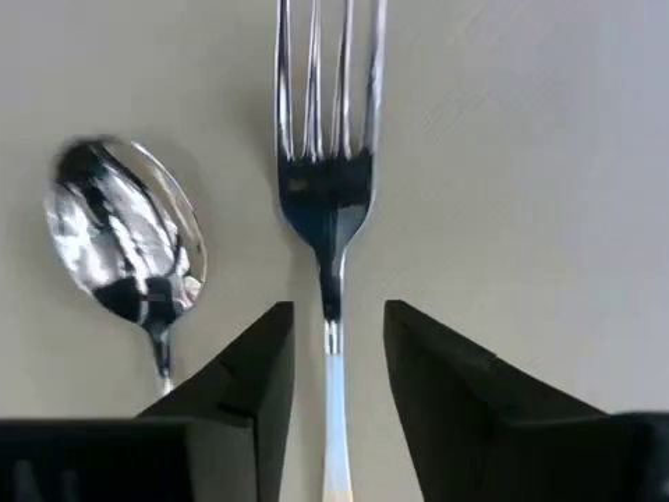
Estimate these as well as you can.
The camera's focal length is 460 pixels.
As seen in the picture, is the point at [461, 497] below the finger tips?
Yep.
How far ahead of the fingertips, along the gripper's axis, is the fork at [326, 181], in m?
Around 0.017 m.
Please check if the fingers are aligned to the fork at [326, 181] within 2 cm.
Nope.
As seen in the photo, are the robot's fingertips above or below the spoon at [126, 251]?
Below.
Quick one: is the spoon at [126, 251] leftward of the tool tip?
Yep.
